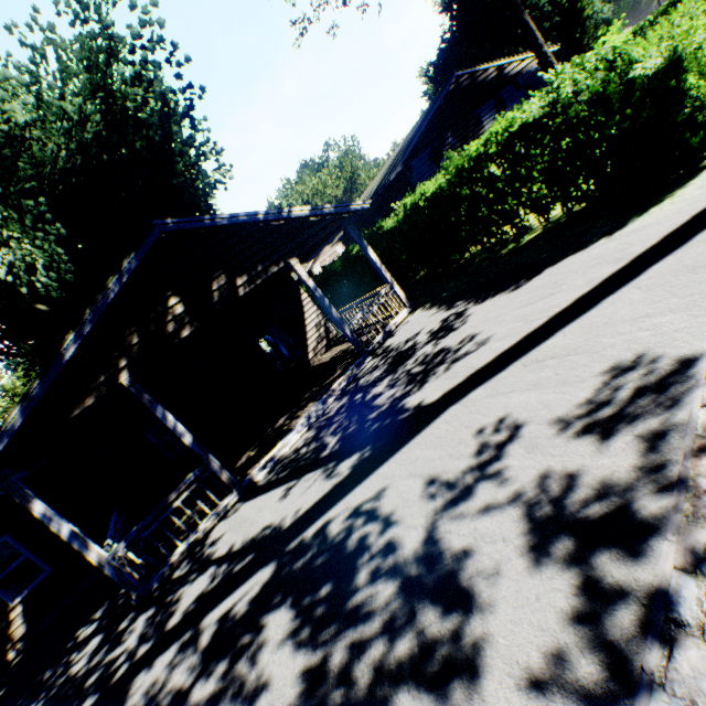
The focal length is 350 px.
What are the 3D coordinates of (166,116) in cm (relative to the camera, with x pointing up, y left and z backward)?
(1005, 794, -1499)

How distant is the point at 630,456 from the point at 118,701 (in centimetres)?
712

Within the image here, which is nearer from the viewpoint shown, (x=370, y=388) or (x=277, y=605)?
(x=277, y=605)

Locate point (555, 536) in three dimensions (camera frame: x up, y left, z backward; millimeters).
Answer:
(-1494, -1646, -2871)

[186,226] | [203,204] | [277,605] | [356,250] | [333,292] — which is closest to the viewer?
[277,605]

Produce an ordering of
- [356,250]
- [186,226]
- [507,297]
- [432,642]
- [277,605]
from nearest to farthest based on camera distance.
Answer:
[432,642] < [277,605] < [507,297] < [186,226] < [356,250]

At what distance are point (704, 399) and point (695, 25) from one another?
8803 millimetres

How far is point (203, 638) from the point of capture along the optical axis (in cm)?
480

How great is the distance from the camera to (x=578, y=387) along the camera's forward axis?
4043 millimetres

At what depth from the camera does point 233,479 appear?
26.6ft

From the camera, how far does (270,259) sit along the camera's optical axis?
31.2 ft

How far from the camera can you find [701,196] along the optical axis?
5.70 meters

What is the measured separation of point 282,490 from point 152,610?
10.0 ft

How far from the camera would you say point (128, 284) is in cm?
768

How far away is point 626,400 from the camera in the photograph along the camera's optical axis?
3.48 m

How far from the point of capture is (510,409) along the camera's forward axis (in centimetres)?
451

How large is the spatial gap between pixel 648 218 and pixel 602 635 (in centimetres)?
687

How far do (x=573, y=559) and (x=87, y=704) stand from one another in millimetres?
7308

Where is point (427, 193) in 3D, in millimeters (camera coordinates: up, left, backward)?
(5129, -2396, -11359)

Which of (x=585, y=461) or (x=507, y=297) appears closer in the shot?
(x=585, y=461)

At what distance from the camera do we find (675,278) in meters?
4.48

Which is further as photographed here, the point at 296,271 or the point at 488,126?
the point at 488,126

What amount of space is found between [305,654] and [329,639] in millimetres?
310
